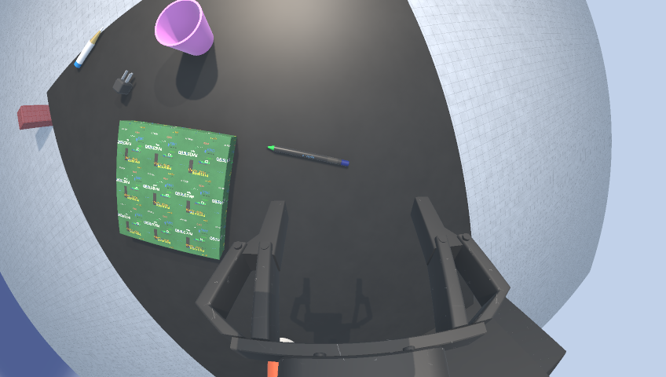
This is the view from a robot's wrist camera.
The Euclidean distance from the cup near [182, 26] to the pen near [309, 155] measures 316 millimeters.
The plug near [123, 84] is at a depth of 274 millimeters.
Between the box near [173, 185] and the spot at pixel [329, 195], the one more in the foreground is the box near [173, 185].
